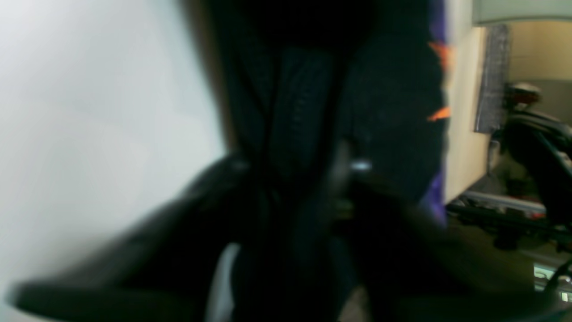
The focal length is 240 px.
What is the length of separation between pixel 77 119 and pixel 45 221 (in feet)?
0.095

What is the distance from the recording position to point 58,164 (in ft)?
0.213

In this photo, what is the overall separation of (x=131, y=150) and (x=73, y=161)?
0.014 m

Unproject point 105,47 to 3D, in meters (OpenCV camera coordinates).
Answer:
(-0.053, -0.033, 0.068)

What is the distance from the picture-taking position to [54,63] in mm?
62

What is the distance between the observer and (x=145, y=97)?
0.252 feet

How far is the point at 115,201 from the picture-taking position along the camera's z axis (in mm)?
75

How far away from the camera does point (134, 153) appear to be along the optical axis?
0.077m

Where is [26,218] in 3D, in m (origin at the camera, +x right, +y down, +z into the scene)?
(-0.069, 0.014, 0.062)

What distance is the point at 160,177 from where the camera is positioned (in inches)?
3.26

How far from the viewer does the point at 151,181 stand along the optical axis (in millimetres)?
81

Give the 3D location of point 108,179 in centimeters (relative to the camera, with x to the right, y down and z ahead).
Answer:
(-5.5, 0.5, 7.3)

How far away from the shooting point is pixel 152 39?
76mm

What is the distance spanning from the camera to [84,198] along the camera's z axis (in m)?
0.070

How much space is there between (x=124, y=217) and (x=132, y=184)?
0.011m

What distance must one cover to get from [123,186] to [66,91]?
3.0 cm

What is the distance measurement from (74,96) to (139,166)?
0.082 ft
